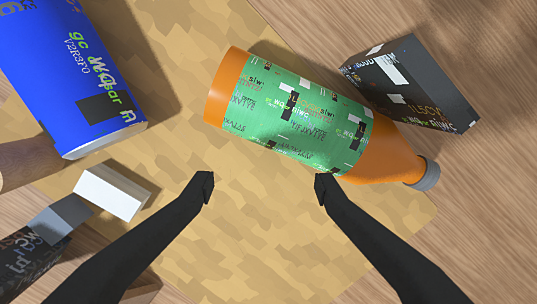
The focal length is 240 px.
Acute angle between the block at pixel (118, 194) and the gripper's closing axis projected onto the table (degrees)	35 degrees
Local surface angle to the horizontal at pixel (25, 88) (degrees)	19 degrees
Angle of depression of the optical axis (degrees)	76 degrees
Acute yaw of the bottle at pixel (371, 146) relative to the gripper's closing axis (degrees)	22 degrees
